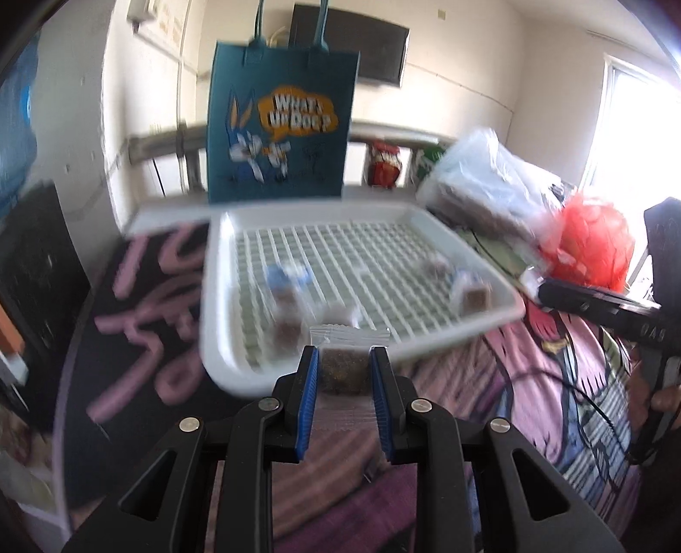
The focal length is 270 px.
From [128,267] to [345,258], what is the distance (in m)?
0.28

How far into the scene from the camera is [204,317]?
178 millimetres

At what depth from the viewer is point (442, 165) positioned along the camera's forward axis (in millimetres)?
502

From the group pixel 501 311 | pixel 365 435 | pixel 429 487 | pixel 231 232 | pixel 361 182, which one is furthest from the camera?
pixel 361 182

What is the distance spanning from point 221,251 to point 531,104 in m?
2.73

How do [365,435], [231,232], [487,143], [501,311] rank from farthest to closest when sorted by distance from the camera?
[487,143]
[231,232]
[501,311]
[365,435]

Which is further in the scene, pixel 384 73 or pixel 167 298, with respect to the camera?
pixel 384 73

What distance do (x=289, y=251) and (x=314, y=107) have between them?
28.4 cm

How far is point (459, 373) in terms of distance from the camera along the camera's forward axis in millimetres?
208

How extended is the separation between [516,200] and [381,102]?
144.0cm

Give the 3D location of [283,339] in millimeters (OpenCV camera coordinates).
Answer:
(-40, 44, 179)

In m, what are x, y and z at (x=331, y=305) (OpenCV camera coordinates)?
(-0.007, 0.023, 0.210)

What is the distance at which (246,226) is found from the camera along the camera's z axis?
32.6cm

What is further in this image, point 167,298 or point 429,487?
point 167,298

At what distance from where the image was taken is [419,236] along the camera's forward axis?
381 mm

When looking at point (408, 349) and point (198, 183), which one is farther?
point (198, 183)

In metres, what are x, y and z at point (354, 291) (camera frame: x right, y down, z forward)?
(0.014, 0.014, 0.262)

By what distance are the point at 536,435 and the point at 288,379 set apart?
0.22 metres

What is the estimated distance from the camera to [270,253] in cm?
29.5

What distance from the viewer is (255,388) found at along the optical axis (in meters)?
0.14

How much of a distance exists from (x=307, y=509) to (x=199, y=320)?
0.592 feet

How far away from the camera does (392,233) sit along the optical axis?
374mm

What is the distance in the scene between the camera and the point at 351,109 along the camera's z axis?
0.41 meters
